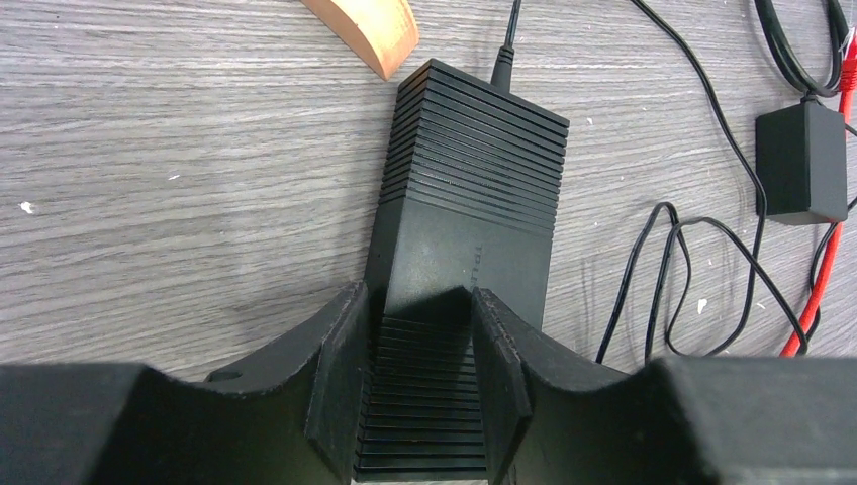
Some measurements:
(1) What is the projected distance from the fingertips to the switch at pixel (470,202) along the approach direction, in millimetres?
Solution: 25 mm
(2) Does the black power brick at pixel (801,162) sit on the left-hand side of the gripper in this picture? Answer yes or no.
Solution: no
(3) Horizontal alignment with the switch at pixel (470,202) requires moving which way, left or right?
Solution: right
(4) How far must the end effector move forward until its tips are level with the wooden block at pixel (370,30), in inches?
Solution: 3.0 in
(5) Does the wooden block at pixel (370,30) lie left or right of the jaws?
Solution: left
